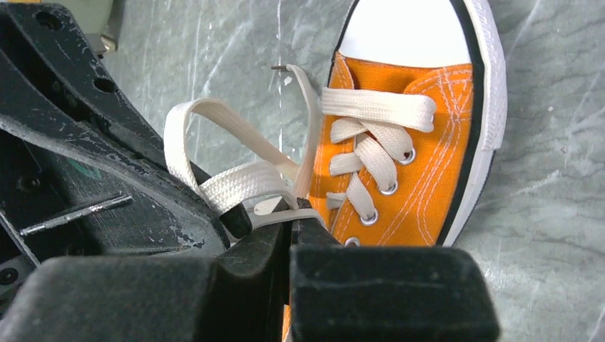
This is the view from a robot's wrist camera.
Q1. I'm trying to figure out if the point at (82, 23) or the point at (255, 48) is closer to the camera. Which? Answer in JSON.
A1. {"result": "point at (255, 48)"}

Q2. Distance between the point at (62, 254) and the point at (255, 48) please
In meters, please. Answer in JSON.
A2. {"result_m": 0.207}

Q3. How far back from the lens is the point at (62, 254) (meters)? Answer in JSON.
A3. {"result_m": 0.114}

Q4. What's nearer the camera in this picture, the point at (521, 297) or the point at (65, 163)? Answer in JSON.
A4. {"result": "point at (65, 163)"}

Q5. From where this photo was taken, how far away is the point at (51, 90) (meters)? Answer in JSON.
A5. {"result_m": 0.112}

